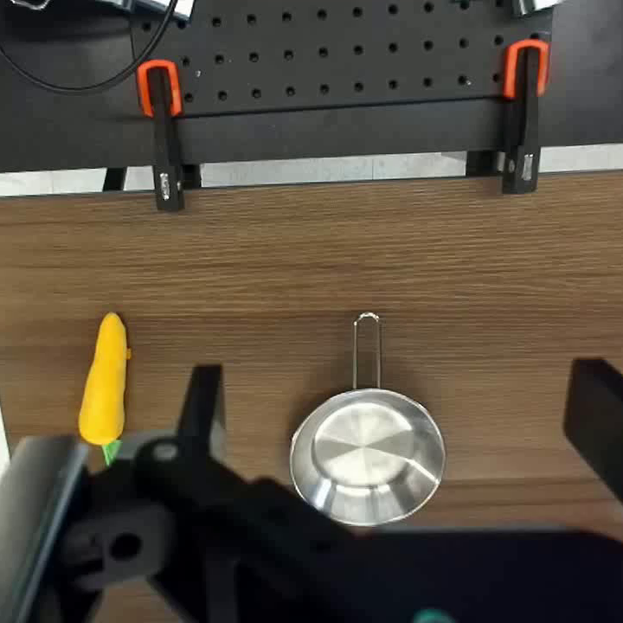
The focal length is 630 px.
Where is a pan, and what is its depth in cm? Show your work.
Position in the image: (366, 459)
Edges: (325, 400), (445, 464)
Size in pixels = sqrt((445 - 325)**2 + (464 - 400)**2) = 136 px
Physical size ~ 11.8 cm
Distance = focal length * physical size / size in pixels = 630 * 11.8 / 136 = 54.7 cm
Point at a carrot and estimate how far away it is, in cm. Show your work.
Position in the image: (105, 384)
Edges: (95, 446), (122, 320)
Size in pixels = sqrt((122 - 95)**2 + (446 - 320)**2) = 129 px
Physical size ~ 10.6 cm
Distance = focal length * physical size / size in pixels = 630 * 10.6 / 129 = 51.8 cm
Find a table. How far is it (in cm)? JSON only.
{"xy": [427, 251], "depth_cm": 52.2}
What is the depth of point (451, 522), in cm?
61.7
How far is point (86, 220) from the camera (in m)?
0.516
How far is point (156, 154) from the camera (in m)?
0.442
